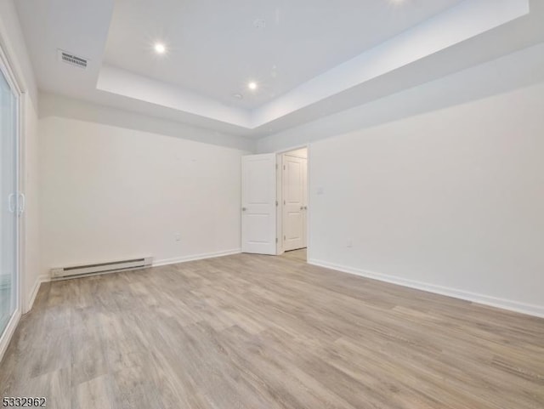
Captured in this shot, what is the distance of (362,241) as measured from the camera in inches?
143

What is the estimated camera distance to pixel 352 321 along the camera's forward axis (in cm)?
220

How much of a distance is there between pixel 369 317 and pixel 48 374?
2.42 m

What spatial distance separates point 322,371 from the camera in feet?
5.04

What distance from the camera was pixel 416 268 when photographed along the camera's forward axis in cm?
308

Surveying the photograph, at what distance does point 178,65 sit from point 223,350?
339 cm

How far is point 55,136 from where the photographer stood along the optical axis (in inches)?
132

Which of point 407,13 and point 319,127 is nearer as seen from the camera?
point 407,13

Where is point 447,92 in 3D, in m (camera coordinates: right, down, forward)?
(2.04, -1.31, 2.83)

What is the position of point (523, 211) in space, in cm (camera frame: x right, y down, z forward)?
(246, 7, 238)

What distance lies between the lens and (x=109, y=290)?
2.98 meters

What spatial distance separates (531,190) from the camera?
234 cm

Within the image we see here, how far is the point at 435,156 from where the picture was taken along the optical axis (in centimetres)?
292

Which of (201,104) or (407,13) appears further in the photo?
(201,104)

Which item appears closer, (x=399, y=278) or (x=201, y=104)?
(x=399, y=278)

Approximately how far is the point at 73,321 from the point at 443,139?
4273 mm

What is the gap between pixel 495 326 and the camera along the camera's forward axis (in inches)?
82.2

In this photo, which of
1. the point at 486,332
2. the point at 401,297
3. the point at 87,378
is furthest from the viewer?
the point at 401,297

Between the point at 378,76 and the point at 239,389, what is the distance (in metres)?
3.26

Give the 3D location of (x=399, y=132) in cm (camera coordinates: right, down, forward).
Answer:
(171, -96, 324)

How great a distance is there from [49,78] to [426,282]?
519 cm

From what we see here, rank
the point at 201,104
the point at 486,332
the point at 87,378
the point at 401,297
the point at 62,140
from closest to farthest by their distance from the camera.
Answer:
the point at 87,378
the point at 486,332
the point at 401,297
the point at 62,140
the point at 201,104

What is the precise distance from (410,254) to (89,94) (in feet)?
15.8
